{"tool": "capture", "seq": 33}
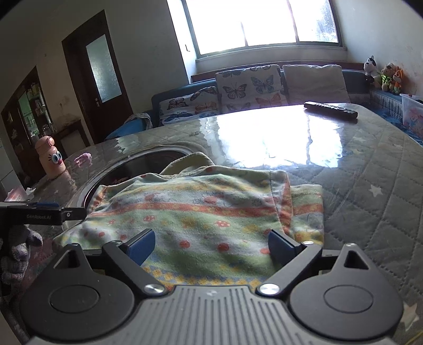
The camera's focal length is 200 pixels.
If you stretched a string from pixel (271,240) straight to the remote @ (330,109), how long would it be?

Close to 0.457 m.

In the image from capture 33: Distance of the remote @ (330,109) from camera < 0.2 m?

no

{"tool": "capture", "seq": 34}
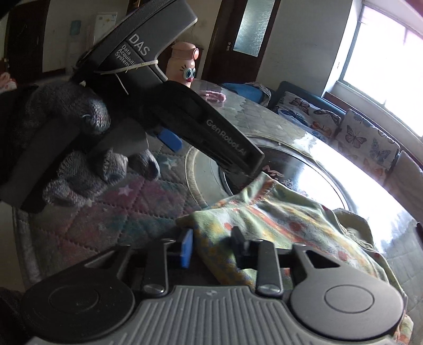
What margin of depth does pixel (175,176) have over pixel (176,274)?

It's 0.093 m deeper.

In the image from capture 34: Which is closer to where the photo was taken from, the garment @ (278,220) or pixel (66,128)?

Pixel (66,128) sits closer.

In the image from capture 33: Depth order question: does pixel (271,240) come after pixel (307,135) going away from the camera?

no

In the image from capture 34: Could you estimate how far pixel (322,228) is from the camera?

0.193 m from the camera.

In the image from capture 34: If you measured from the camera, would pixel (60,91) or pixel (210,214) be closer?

That would be pixel (60,91).

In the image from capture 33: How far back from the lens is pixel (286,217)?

Its depth is about 0.174 m.

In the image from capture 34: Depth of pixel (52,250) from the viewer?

0.125 m or so.

